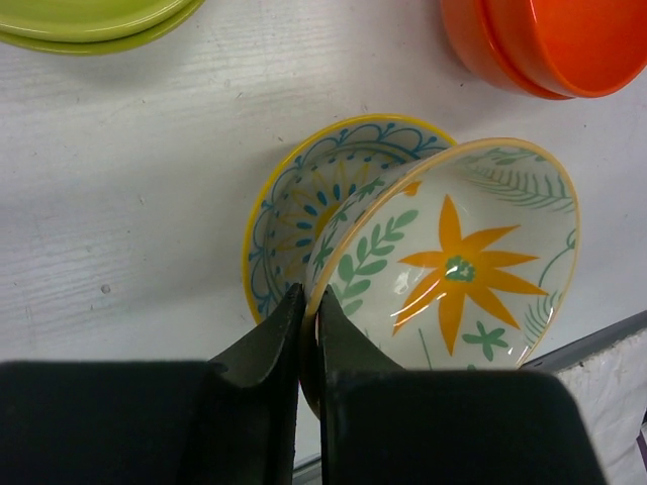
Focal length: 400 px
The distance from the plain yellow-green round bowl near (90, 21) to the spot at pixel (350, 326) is 11.2 cm.
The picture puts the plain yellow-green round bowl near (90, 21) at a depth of 11.1 cm.
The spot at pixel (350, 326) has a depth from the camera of 10.1 cm.
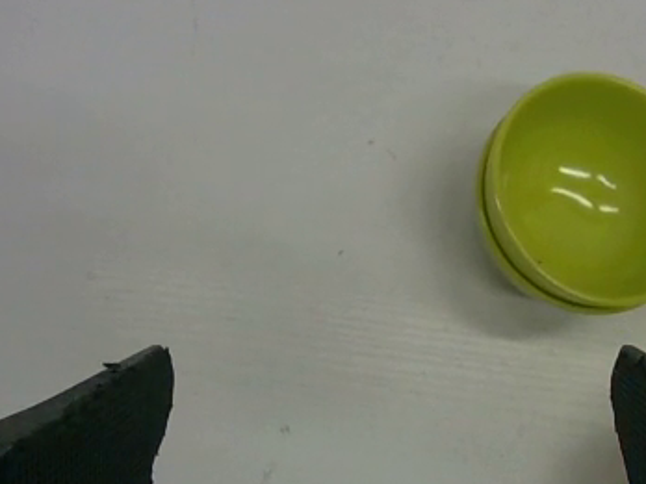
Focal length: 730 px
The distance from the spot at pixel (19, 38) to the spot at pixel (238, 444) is 23.2 cm.
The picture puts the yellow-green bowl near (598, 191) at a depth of 36.4 cm.
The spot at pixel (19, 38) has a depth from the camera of 39.1 cm.
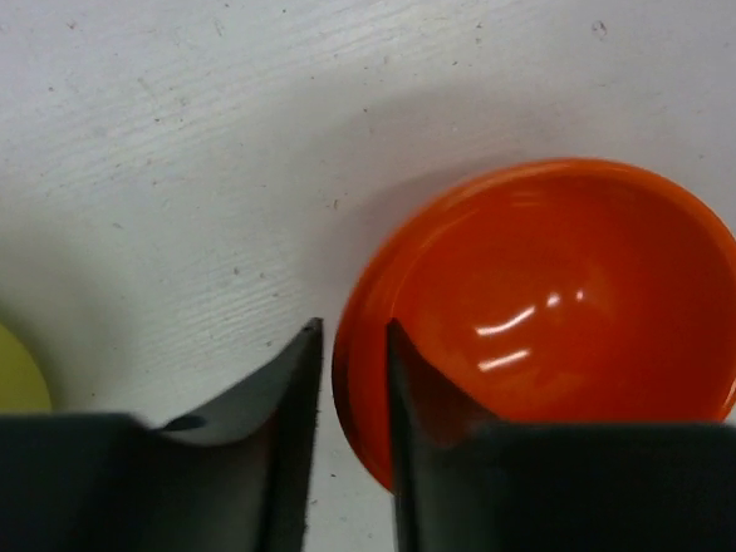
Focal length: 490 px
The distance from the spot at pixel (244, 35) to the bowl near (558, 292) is 12.6 cm.
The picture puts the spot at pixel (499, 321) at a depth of 16.0 cm.
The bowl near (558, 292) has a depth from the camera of 15.5 cm.
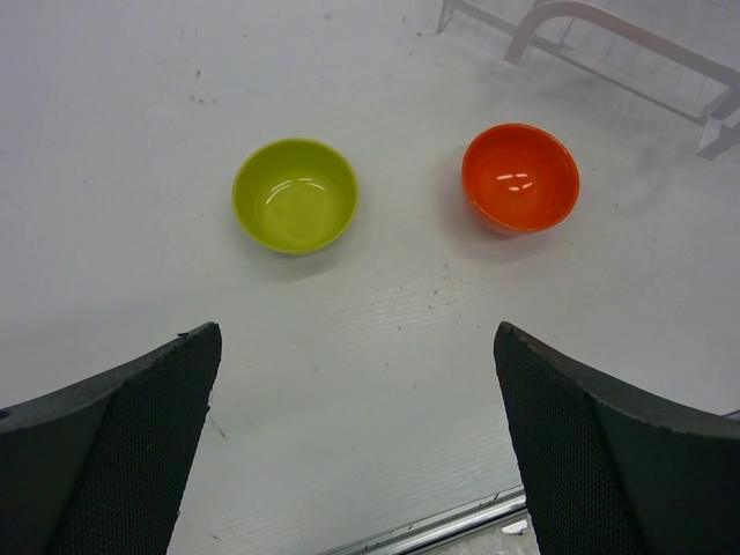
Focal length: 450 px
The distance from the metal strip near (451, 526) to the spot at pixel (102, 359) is 33.9 cm.
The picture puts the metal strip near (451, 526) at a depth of 37.9 cm.
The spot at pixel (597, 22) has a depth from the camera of 41.8 cm.
